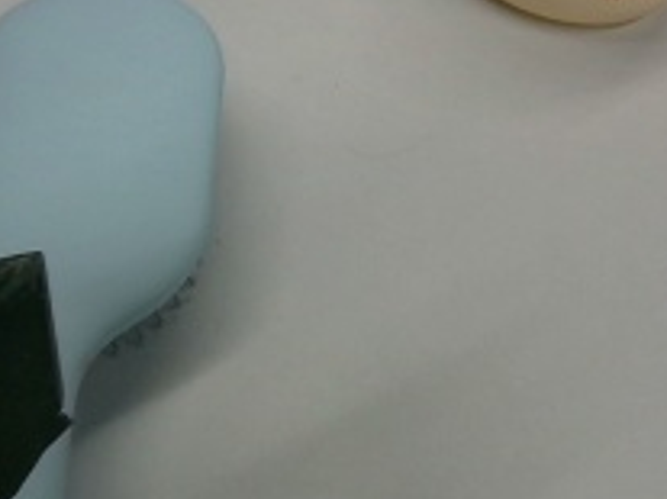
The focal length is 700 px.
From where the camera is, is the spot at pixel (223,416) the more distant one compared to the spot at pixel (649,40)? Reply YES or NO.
NO
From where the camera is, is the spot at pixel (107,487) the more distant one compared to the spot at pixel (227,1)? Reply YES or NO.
NO
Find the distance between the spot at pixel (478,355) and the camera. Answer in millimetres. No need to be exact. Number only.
195
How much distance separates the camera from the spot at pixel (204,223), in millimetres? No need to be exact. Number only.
180
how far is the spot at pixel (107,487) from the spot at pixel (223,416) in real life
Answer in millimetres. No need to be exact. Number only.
31
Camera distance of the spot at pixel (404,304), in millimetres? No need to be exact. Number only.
203
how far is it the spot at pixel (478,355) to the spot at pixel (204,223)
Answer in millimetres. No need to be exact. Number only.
83
